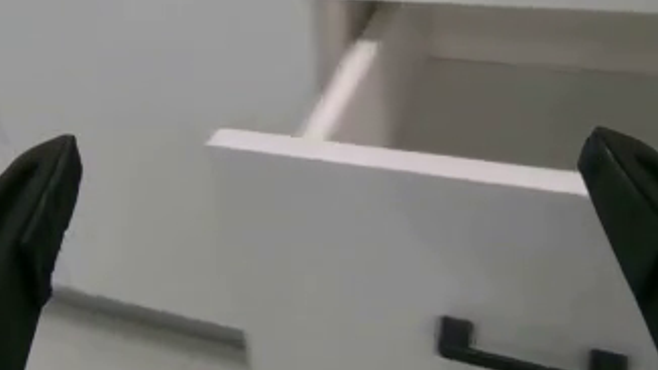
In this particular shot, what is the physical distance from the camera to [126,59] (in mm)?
607

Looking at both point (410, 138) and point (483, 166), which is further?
point (410, 138)

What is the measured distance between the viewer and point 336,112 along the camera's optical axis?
0.447m

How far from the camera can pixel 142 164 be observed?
0.680m

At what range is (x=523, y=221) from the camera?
1.037 ft

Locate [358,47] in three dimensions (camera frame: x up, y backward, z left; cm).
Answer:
(10.5, -51.3, -2.2)

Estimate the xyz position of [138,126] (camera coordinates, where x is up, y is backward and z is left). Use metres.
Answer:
(0.057, -0.650, 0.190)

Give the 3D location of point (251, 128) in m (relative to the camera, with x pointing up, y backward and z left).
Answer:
(0.051, -0.605, 0.072)

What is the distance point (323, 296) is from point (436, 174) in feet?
0.384

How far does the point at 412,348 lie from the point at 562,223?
131mm

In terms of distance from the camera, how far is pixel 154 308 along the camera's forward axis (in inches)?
32.30

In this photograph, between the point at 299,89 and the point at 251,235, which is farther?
the point at 299,89

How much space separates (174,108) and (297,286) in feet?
0.968

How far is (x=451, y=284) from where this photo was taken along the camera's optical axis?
35.5 cm

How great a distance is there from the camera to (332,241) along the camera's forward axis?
361 mm

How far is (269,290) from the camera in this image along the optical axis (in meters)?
0.401

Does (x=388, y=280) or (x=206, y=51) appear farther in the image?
(x=206, y=51)

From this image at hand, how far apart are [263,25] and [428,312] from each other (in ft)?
0.929

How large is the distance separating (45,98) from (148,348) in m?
0.391

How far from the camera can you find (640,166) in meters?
0.117

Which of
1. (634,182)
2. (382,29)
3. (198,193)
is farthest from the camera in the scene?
(198,193)

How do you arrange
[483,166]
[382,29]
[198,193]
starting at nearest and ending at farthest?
1. [483,166]
2. [382,29]
3. [198,193]
